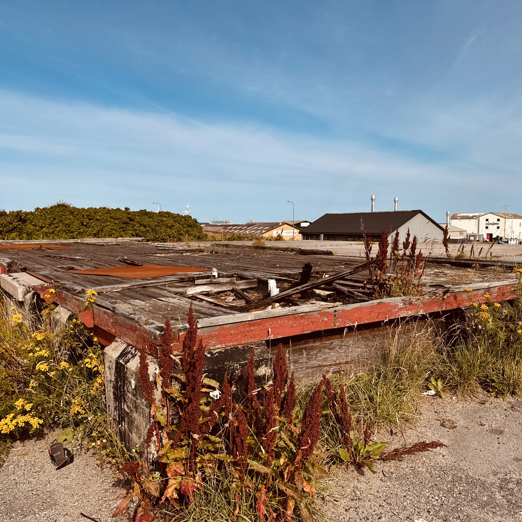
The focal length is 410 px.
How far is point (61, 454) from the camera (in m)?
3.057
